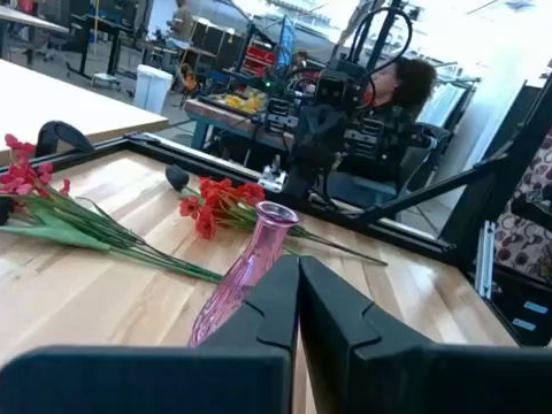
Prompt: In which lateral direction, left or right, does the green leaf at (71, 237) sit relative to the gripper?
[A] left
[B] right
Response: A

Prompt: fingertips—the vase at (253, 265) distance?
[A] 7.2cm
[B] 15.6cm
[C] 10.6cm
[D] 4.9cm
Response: B

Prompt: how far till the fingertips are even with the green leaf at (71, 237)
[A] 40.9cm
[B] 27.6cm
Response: B

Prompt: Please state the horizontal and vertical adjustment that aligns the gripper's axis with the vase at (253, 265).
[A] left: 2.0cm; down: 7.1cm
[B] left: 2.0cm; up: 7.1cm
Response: A

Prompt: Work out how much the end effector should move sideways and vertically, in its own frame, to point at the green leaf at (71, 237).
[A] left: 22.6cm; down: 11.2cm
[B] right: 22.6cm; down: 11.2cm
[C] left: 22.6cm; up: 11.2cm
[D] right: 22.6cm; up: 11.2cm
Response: A

